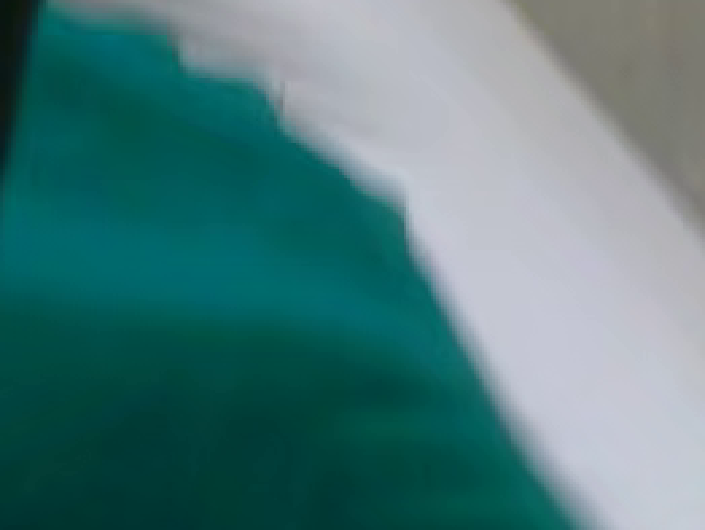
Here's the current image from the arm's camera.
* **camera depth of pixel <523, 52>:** 72.2 cm.
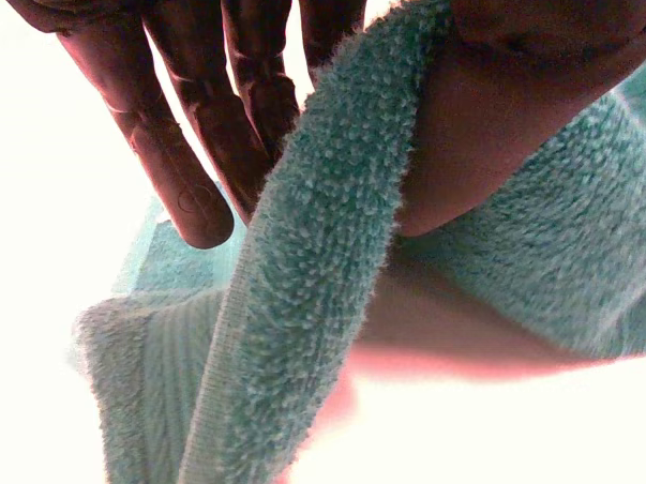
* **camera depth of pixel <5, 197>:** 52.2 cm.
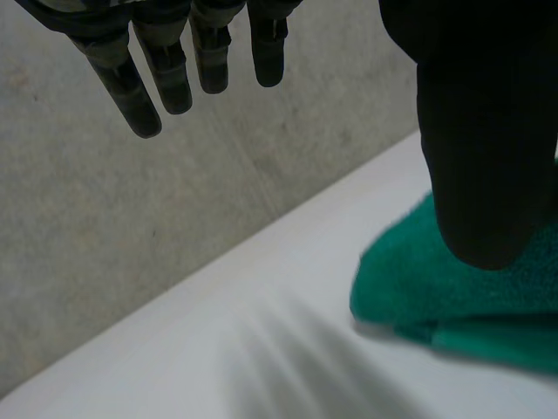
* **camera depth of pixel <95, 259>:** 57.3 cm.
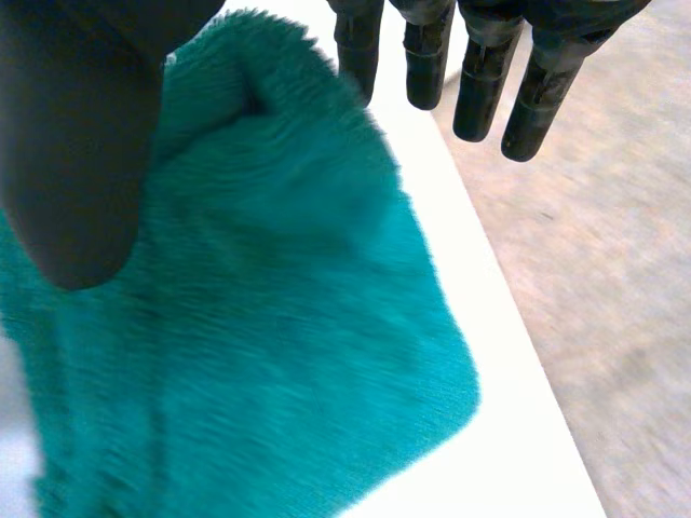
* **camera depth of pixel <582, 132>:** 65.2 cm.
